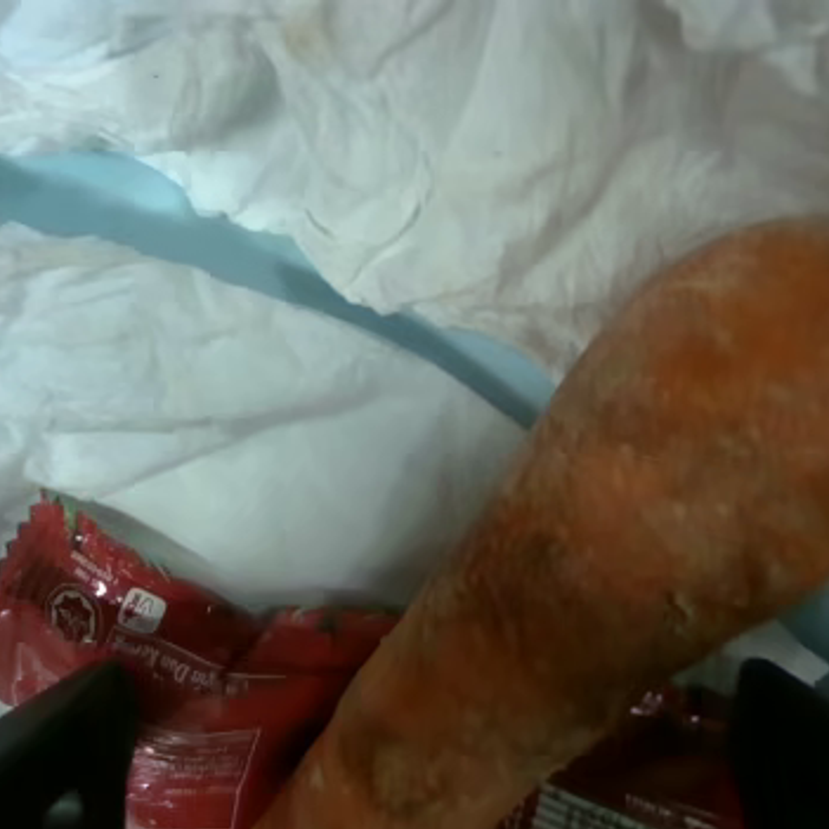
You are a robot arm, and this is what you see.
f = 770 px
Compared to the crumpled white tissue at 157,355, is the orange carrot at 697,520 more to the left or to the right in this photo?
=> right
To get to the crumpled white tissue at 157,355, does the orange carrot at 697,520 need to travel up or down in the frame?
=> up
Will the fingertips go beyond the crumpled white tissue at 157,355 if the gripper is pushed forward 0.046 m?
=> yes
